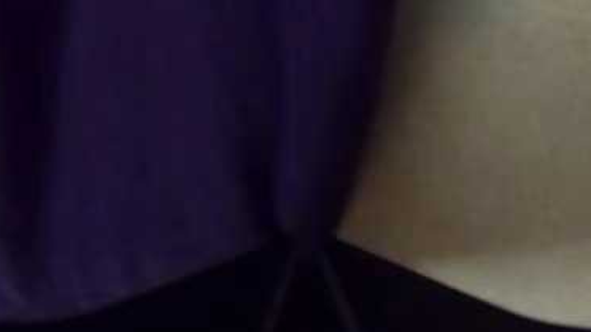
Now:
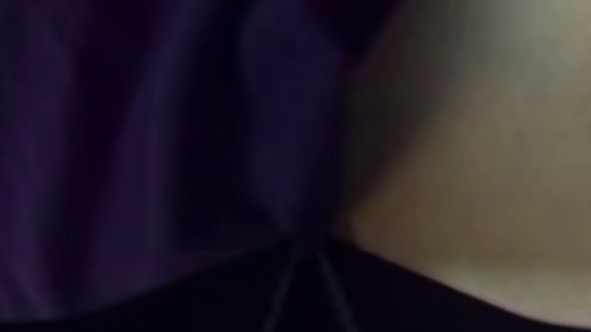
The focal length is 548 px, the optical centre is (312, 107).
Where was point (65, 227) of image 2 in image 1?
out of view
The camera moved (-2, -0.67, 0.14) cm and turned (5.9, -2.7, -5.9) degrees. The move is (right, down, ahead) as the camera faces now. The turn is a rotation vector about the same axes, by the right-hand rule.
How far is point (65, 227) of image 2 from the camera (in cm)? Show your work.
In image 1: out of view, so can't triangulate
Estimated depth ~ 14.0 cm
